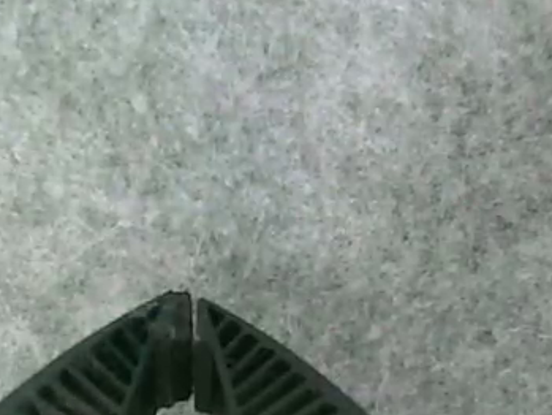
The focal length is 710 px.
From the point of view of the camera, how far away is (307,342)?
0.460 ft

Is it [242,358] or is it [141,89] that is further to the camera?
[141,89]

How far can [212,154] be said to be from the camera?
0.465 feet

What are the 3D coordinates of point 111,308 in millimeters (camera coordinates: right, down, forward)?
(-32, 19, 137)

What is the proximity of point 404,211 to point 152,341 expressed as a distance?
5.9cm

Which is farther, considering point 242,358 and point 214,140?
point 214,140

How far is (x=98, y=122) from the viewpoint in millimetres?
140

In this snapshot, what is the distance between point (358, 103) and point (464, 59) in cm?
2.4

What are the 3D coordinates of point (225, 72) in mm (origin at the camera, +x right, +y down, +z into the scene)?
(-10, -27, 143)

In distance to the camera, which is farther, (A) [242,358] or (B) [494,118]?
(B) [494,118]

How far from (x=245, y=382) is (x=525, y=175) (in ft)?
0.25

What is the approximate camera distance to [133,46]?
142 mm

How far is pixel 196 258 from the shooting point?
0.14 m

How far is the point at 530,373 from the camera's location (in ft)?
0.47

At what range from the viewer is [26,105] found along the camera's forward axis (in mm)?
139

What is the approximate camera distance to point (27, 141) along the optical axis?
5.44 inches

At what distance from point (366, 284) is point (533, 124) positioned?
4.8 centimetres

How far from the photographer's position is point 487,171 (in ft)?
0.48

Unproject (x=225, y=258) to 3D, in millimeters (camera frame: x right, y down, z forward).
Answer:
(-10, 10, 140)

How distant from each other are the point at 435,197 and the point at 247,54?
0.156 ft

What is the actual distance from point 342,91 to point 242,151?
2.4 centimetres
